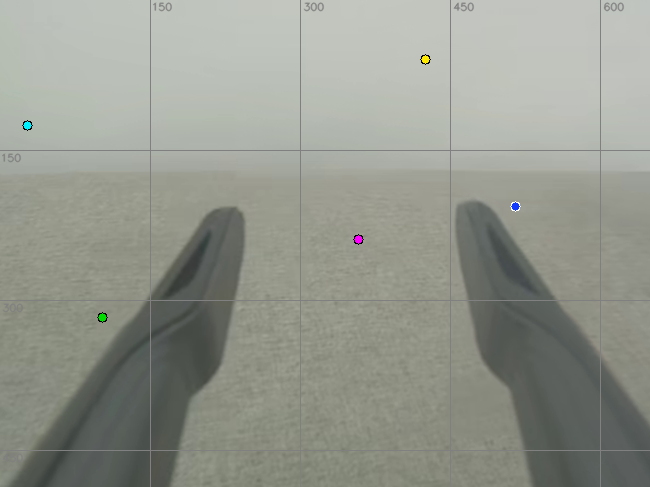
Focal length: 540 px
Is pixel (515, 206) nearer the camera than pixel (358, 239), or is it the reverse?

Pixel (358, 239).

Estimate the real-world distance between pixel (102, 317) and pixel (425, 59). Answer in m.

Roughly 0.422 m.

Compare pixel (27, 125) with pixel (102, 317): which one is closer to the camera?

Pixel (102, 317).

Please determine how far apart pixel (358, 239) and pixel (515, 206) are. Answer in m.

Roughly 0.136 m.

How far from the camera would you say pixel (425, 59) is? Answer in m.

Roughly 0.547 m.

